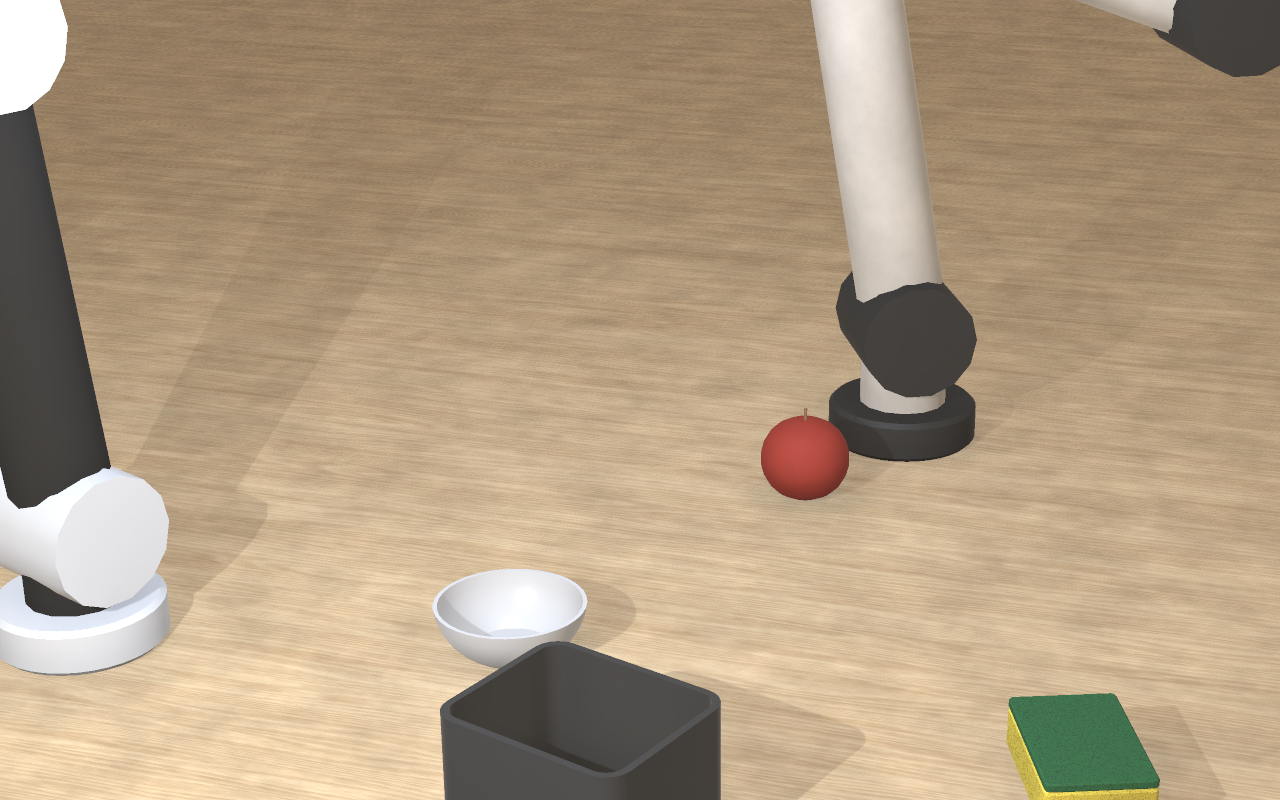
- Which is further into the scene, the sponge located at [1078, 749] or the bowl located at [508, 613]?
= bowl
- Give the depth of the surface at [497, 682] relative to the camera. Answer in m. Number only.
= 1.34
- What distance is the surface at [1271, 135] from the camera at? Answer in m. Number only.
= 2.85
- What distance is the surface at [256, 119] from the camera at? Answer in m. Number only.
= 3.01
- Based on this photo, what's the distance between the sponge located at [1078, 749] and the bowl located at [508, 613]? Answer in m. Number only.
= 0.44
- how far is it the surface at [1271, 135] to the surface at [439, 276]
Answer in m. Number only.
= 1.18
